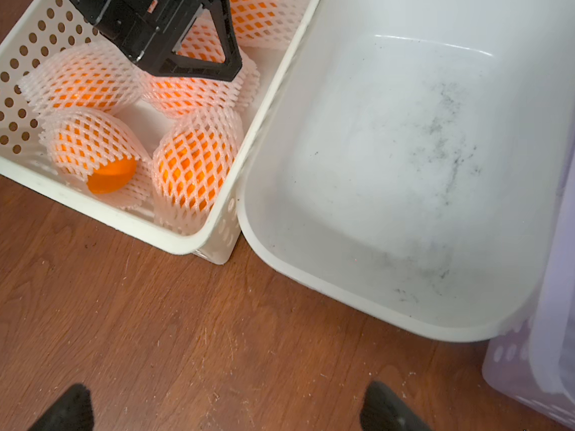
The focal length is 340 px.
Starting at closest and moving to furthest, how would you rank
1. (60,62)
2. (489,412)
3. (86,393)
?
(86,393), (489,412), (60,62)

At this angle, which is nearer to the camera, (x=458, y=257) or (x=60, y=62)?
(x=458, y=257)

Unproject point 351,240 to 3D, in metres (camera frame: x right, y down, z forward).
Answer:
(0.043, 0.017, 0.259)

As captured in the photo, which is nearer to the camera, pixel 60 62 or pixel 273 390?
pixel 273 390

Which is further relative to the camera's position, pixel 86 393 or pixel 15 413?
pixel 15 413

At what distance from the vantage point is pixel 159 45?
0.189 metres

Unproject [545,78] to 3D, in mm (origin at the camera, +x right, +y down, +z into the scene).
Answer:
(168, -86, 260)

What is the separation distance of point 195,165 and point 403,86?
184 mm

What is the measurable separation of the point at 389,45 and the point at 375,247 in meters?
0.172

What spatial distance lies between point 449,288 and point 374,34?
20.6cm

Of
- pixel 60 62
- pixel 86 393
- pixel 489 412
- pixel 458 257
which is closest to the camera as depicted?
pixel 86 393

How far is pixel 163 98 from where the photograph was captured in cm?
27.7

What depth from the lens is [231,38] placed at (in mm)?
225

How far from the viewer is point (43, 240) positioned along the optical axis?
0.910 feet

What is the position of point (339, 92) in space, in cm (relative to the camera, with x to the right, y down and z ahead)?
(4.2, -9.9, 30.3)

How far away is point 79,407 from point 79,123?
220mm

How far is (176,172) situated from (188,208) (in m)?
0.027

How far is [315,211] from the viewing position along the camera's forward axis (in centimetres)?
26.8

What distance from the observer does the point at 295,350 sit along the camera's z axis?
0.237 metres

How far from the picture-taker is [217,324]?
9.65 inches

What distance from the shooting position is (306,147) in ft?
0.935

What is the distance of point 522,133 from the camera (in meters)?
0.267

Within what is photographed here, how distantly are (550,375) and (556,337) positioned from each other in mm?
14
